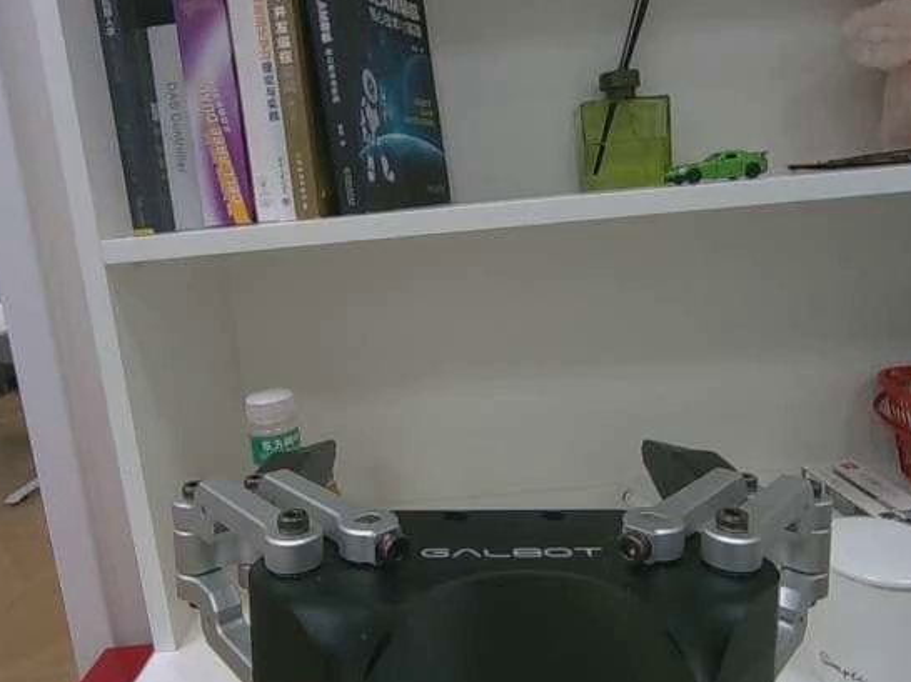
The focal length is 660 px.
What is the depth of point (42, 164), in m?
0.714
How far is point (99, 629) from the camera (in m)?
0.803
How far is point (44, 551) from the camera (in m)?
1.936
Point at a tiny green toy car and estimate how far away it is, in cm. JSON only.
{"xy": [718, 167], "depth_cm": 51.2}
